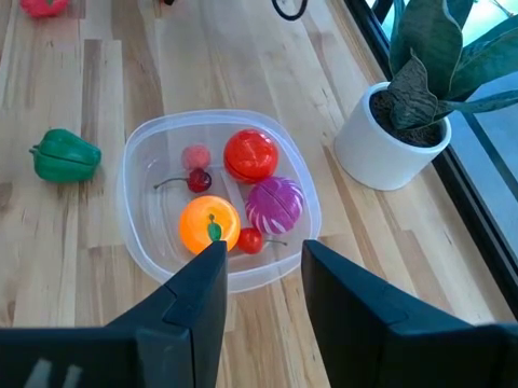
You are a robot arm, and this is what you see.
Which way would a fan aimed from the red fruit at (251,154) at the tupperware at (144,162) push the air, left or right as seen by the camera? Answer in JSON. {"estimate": "left"}
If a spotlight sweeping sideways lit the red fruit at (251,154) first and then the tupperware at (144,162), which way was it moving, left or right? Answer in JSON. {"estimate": "left"}
